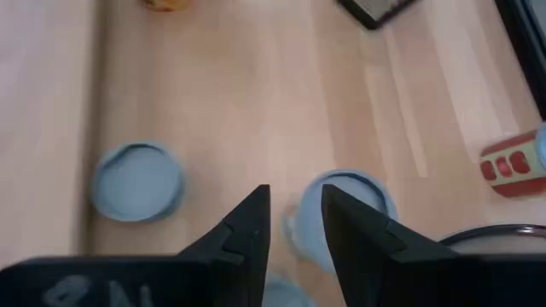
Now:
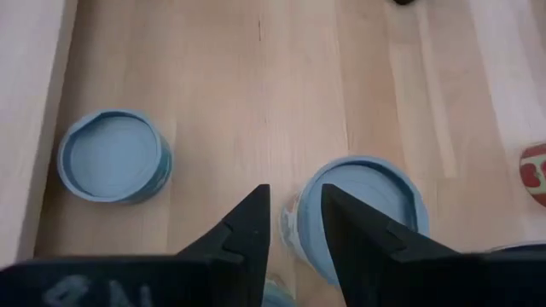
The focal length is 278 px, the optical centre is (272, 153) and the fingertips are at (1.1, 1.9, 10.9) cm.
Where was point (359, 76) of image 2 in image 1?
[340, 98]
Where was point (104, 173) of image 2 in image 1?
[132, 197]
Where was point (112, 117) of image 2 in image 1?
[135, 148]
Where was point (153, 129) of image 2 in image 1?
[169, 156]
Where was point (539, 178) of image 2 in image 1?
[495, 173]
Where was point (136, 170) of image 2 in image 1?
[158, 192]
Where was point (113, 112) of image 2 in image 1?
[135, 144]
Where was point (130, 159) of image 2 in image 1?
[153, 184]
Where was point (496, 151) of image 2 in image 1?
[460, 152]
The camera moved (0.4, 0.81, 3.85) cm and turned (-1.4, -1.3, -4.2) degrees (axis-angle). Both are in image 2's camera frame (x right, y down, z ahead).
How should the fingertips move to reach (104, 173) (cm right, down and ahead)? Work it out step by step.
Match in image 1: (132, 197)
Lens distortion: small
Without the rotation = (132, 197) rotated by (1.4, 1.3, 4.2) degrees = (138, 180)
Shift in x = 138 - 104 = 34 px
Pixels from centre = 138 - 272 = -134 px
Depth = (focal length · move right - pixels from centre · move ahead) / shift = (278 · 0.4 - (-134) · 3.85) / 34 = (111.2 - (-515.9)) / 34 = 627.1 / 34 = 18.4 cm
Right of the camera = (x - centre x) · depth / focal length = (104 - 272) · 18.4 / 278 = -11.1 cm
Down from the camera = (y - centre y) · depth / focal length = (173 - 153) · 18.4 / 278 = 1.3 cm
From the fingertips = (right, down, depth) - fingertips = (-11.1, 1.3, 18.4) - (1.1, 1.9, 10.9) = (-12.2, -0.6, 7.5) cm
Is that point where the fingertips would close? no
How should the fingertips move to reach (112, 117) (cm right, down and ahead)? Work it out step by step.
Match in image 1: (135, 148)
Lens distortion: small
Without the rotation = (135, 148) rotated by (1.4, 1.3, 4.2) degrees = (144, 132)
Shift in x = 144 - 112 = 32 px
Pixels from centre = 144 - 272 = -128 px
Depth = (focal length · move right - pixels from centre · move ahead) / shift = (278 · 0.4 - (-128) · 3.85) / 32 = (111.2 - (-492.8)) / 32 = 604 / 32 = 18.9 cm
Right of the camera = (x - centre x) · depth / focal length = (112 - 272) · 18.9 / 278 = -10.9 cm
Down from the camera = (y - centre y) · depth / focal length = (117 - 153) · 18.9 / 278 = -2.4 cm
From the fingertips = (right, down, depth) - fingertips = (-10.9, -2.4, 18.9) - (1.1, 1.9, 10.9) = (-12.0, -4.3, 8.0) cm
Is that point where the fingertips would close? no
